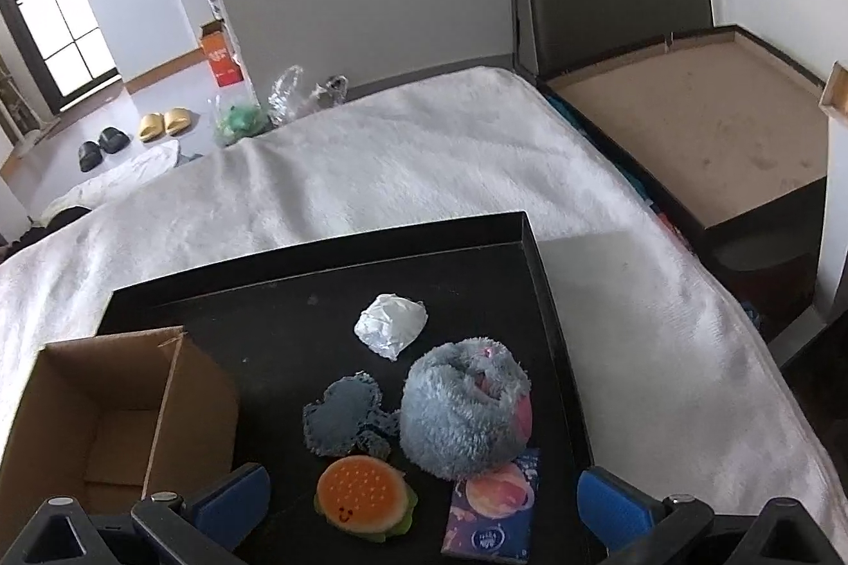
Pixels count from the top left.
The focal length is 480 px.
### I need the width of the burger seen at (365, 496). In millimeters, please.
Something like 58 mm.

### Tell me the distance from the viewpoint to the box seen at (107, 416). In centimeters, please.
Estimated at 32.3 cm.

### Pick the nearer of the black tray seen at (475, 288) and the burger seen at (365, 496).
The burger, by the look of it.

